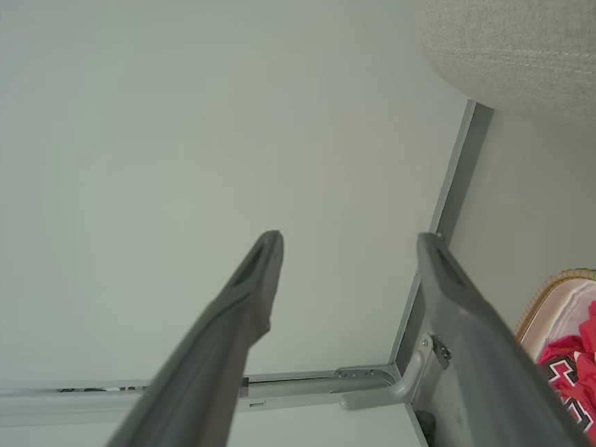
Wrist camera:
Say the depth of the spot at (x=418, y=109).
Roughly 24.6 in
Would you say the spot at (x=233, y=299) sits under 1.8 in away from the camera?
No
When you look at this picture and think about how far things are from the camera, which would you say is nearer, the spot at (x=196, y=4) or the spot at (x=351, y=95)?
The spot at (x=196, y=4)
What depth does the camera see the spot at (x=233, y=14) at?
Roughly 21.1 in
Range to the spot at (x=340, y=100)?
Roughly 23.9 in
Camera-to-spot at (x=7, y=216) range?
Roughly 25.2 in
